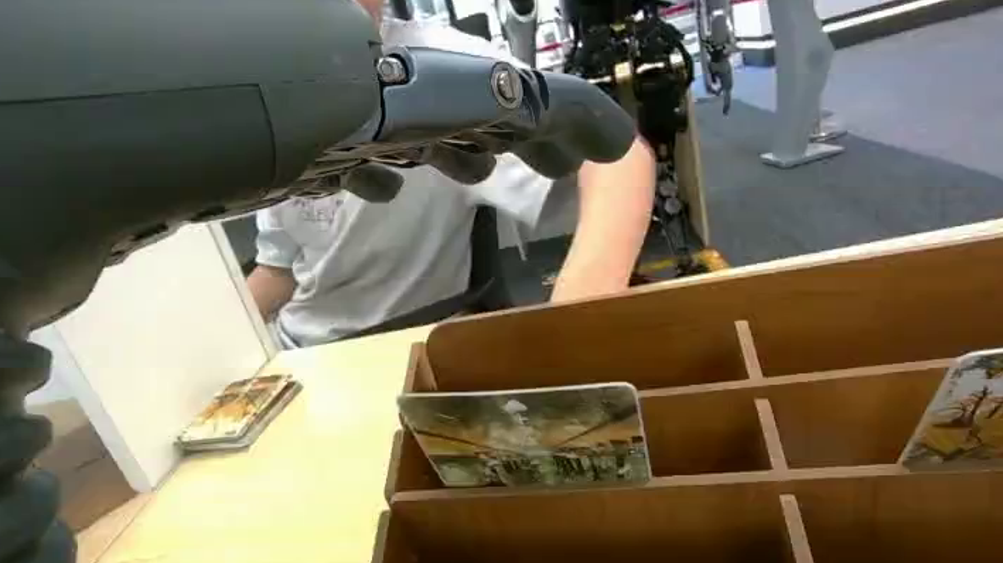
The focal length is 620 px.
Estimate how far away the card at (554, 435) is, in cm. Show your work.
Real size ≈ 5.1 cm
Edges: (419, 442), (644, 432)
Size in pixels = √((644 − 419)² + (442 − 432)²) = 225 px
Distance from the camera = focal length × real size / size in pixels = 620 × 5.1 / 225 = 14.1 cm
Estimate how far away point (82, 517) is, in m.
0.39
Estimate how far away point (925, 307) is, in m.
0.16
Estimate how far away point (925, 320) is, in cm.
16.2
